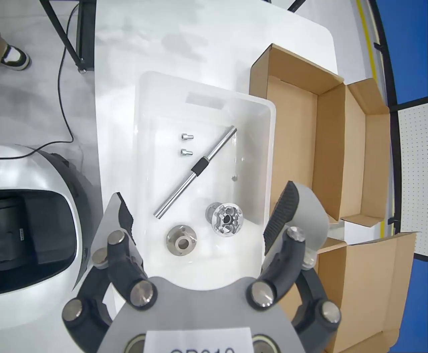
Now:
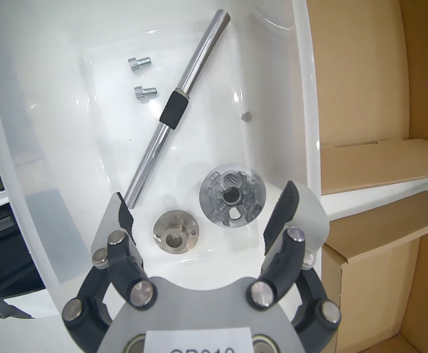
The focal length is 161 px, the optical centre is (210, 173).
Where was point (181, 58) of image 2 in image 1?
[208, 140]
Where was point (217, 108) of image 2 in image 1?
[220, 170]
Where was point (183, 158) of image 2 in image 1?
[196, 193]
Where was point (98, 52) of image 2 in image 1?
[165, 123]
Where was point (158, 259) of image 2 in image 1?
[162, 261]
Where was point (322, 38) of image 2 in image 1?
[274, 148]
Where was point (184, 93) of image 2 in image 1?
[208, 160]
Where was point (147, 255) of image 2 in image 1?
[155, 257]
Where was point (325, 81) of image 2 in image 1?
[272, 168]
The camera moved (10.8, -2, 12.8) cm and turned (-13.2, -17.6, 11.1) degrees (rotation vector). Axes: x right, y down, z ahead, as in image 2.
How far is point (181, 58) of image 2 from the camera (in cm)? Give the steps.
In image 1: (208, 140)
Lens distortion: small
With the camera's turn undone = (208, 140) rotated by (13.2, 17.6, -11.1) degrees = (249, 92)
Disparity in x = 249 - 181 = 68 px
Pixels from centre = 249 - 210 = 39 px
Depth = (focal length · move right - pixels from centre · move ahead) / disparity = (161 · 10.8 - 39 · 12.8) / 68 = (1738.8 - 499.2) / 68 = 1239.6 / 68 = 18.2 cm
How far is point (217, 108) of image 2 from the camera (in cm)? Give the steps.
In image 1: (220, 170)
Lens distortion: small
With the camera's turn undone = (220, 170) rotated by (13.2, 17.6, -11.1) degrees = (269, 123)
Disparity in x = 269 - 217 = 52 px
Pixels from centre = 269 - 210 = 59 px
Depth = (focal length · move right - pixels from centre · move ahead) / disparity = (161 · 10.8 - 59 · 12.8) / 52 = (1738.8 - 755.2) / 52 = 983.6 / 52 = 18.9 cm
